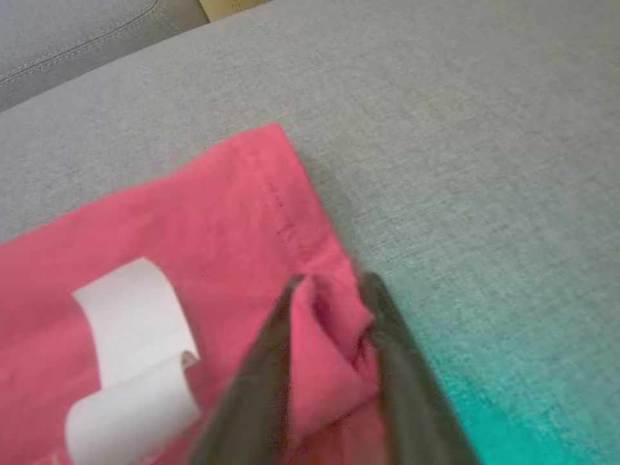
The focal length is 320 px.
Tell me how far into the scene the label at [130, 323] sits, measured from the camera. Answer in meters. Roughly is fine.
Roughly 0.09 m.
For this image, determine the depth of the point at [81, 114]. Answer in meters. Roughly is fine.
It's about 0.19 m away.
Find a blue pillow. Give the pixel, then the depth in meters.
There isn't a blue pillow in this view.
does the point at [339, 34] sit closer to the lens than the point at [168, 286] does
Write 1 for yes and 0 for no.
0
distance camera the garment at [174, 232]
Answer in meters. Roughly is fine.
Depth: 0.11 m.
